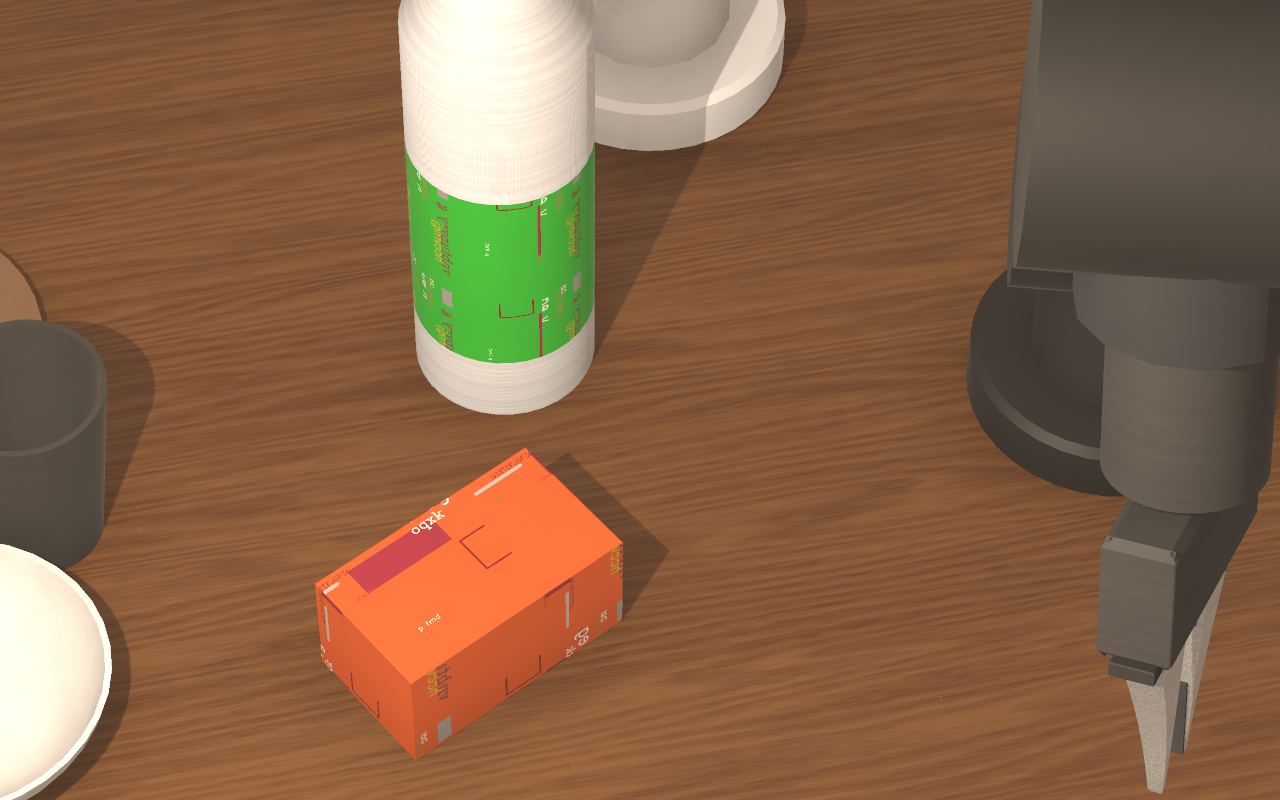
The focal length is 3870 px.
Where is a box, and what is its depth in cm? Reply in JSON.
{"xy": [470, 602], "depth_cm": 173.6}
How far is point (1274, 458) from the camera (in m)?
1.871
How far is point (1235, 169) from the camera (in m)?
1.206
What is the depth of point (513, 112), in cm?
171.3
